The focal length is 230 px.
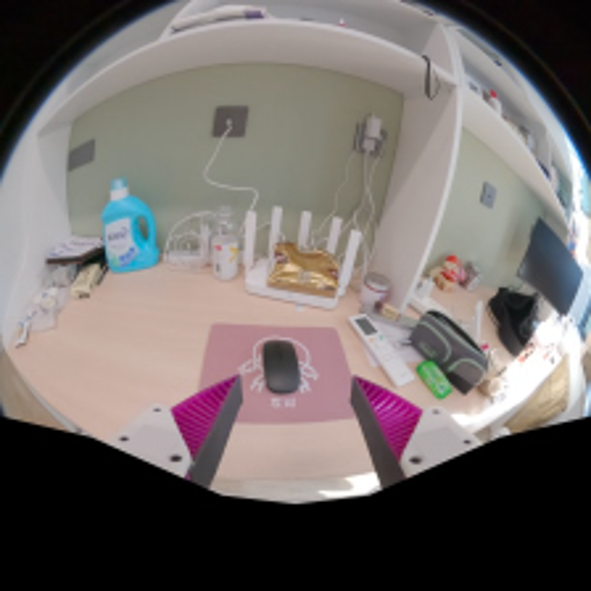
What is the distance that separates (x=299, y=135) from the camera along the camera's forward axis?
0.497 metres

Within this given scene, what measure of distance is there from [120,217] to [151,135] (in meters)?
0.257

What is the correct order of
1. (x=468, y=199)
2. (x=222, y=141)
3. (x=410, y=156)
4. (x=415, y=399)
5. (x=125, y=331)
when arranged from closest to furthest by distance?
(x=415, y=399), (x=125, y=331), (x=410, y=156), (x=222, y=141), (x=468, y=199)

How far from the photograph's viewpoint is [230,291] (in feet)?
1.793

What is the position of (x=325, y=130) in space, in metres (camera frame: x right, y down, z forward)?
(0.079, -0.431, 0.490)

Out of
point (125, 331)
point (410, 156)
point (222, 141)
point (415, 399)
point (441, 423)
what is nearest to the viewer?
point (441, 423)

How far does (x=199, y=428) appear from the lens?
90 mm

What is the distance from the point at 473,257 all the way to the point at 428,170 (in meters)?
0.578

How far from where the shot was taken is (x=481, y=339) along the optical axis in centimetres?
51.9

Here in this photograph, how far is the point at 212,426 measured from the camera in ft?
0.298

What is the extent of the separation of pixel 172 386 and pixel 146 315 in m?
0.203

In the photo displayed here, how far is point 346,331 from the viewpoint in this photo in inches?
19.25

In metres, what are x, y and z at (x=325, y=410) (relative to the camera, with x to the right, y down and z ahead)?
(0.047, 0.181, 0.329)

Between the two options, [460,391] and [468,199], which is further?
[468,199]

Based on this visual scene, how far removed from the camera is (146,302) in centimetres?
46.6

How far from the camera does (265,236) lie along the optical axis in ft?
2.142

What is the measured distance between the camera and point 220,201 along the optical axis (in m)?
0.588

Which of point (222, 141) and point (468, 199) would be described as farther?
point (468, 199)

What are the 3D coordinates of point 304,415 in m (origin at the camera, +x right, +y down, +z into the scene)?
(0.014, 0.184, 0.318)

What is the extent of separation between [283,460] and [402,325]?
0.401 m

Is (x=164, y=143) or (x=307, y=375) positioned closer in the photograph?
(x=307, y=375)

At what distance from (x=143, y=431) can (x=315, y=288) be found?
0.455m

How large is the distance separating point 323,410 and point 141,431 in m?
0.305
